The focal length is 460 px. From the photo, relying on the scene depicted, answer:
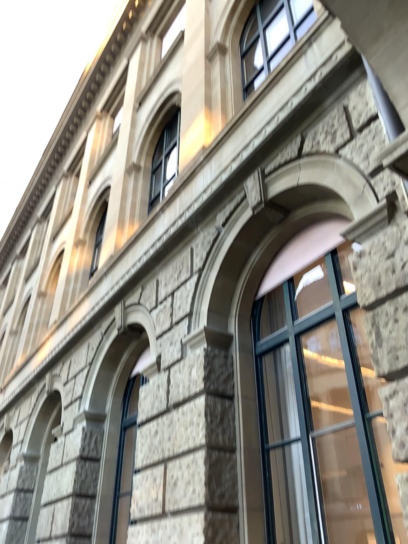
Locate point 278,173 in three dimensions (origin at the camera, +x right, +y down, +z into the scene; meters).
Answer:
(0.76, -1.01, 4.73)

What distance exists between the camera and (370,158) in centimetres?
361

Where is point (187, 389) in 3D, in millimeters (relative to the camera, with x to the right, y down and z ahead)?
(-178, 1246, 4945)

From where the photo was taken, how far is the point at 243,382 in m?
4.78

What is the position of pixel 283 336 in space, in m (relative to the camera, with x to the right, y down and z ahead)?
(0.82, 0.67, 4.79)

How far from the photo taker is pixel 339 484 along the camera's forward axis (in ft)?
12.2

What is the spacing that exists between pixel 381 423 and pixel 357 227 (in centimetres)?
145

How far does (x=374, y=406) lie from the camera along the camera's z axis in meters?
2.94

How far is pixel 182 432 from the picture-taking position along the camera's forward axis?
185 inches

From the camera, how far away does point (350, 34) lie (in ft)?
8.64

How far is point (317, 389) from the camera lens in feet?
13.9

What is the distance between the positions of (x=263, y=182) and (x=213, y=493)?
3.10 meters

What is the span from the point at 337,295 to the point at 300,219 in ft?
3.21

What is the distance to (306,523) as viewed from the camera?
3855 mm

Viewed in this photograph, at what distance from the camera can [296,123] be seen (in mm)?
4698

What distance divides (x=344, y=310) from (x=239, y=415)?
150 cm

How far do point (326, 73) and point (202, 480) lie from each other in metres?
3.88

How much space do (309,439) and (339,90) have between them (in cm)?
313
